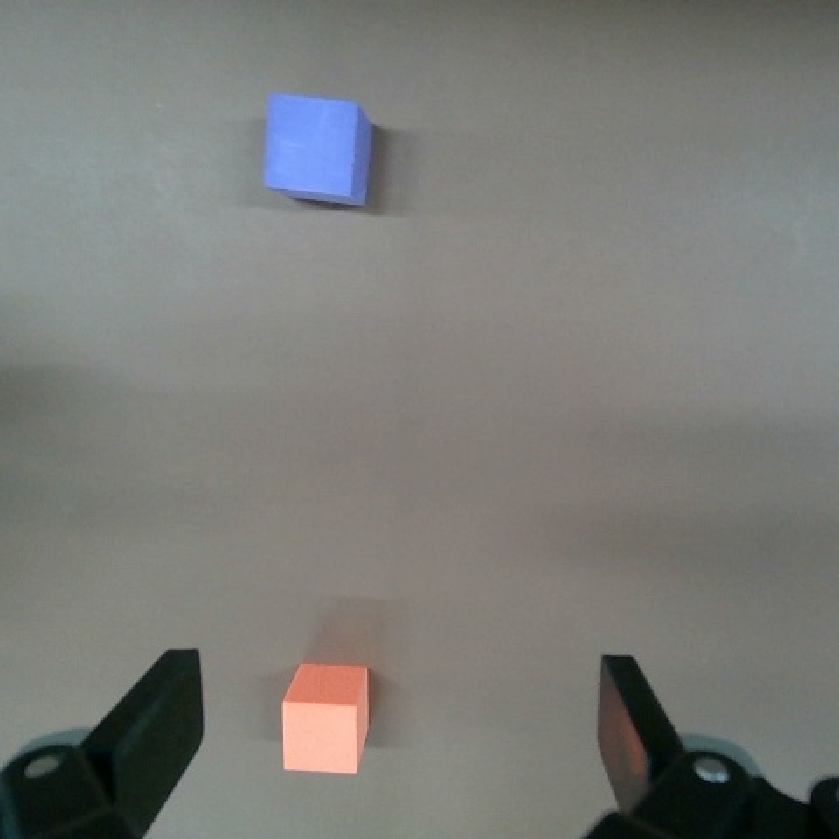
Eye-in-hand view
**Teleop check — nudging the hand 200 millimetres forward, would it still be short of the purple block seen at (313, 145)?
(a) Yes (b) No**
a

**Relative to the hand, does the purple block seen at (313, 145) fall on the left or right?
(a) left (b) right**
a

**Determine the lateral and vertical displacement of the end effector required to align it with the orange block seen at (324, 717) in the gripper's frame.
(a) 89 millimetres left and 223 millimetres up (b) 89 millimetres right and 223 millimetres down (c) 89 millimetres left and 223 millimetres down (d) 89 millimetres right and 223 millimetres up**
c

